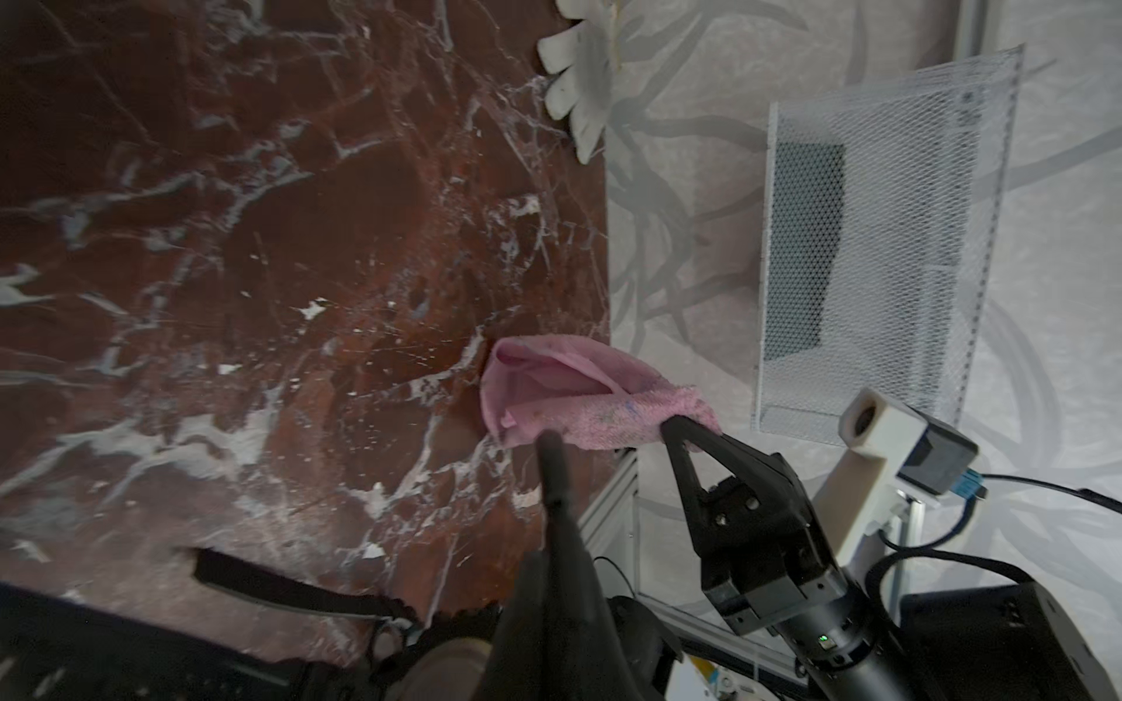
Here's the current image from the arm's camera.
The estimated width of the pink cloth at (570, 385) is 7 cm.
